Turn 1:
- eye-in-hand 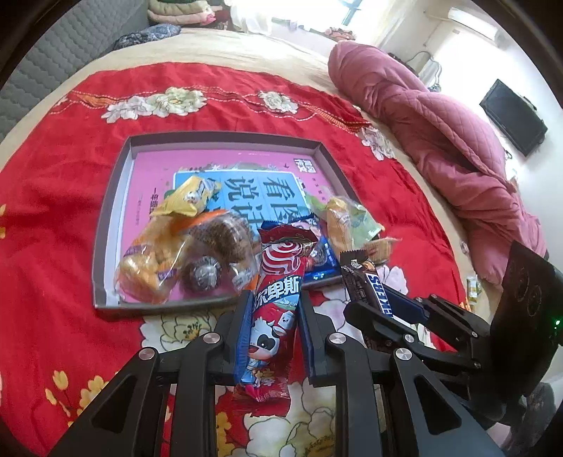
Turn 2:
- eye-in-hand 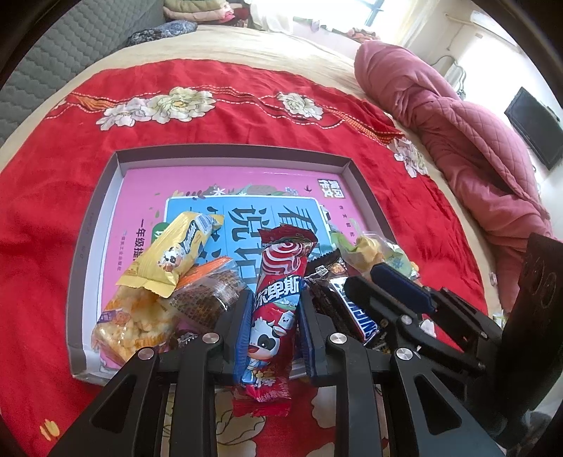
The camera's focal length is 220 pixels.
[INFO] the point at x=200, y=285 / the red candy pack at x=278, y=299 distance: 53 mm
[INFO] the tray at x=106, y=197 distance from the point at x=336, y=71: 926 mm
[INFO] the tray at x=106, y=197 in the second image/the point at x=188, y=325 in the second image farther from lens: the tray at x=106, y=197 in the second image
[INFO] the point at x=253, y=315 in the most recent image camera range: 106 mm
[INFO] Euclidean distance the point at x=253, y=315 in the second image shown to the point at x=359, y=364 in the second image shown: 60 mm
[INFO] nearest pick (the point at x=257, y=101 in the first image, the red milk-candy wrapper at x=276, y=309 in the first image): the red milk-candy wrapper at x=276, y=309 in the first image
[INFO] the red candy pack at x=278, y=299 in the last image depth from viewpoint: 106 mm
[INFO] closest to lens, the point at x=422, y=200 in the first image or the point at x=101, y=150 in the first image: the point at x=101, y=150 in the first image
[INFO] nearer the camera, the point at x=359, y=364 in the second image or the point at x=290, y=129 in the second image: the point at x=359, y=364 in the second image
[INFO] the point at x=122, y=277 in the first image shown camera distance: 144 mm
